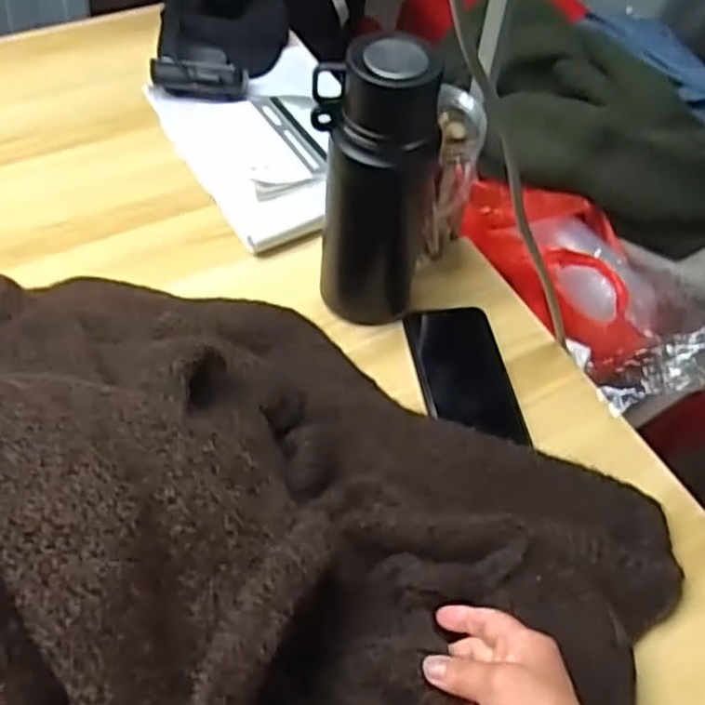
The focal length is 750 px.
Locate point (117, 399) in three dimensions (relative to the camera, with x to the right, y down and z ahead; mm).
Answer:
(-129, 26, 408)

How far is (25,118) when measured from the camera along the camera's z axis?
2.806 ft

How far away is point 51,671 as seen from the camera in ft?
1.133

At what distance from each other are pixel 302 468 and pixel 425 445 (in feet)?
0.334

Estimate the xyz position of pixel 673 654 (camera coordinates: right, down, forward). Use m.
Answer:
(0.231, 0.217, 0.536)

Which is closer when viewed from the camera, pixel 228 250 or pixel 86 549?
pixel 86 549

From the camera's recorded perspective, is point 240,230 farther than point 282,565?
Yes

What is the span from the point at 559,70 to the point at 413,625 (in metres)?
0.690

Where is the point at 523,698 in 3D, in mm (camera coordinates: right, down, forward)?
(90, 183, 393)

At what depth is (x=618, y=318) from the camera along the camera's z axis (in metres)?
0.724

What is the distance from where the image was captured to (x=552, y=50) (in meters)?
0.888

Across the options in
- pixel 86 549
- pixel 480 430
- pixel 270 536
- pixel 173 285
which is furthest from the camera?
pixel 173 285

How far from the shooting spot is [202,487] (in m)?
0.392

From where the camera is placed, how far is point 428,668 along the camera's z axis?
1.423 ft

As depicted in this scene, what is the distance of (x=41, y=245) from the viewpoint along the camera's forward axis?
28.52 inches

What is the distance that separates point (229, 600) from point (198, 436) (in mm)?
90

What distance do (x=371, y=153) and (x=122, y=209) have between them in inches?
14.43

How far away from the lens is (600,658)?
0.475 m

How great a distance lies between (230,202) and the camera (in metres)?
0.739

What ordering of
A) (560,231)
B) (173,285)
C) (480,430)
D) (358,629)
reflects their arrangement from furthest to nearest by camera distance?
(560,231) > (173,285) > (480,430) > (358,629)

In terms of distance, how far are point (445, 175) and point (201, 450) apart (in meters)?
0.362

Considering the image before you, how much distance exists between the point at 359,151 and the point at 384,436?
21.5 cm

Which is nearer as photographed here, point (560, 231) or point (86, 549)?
point (86, 549)
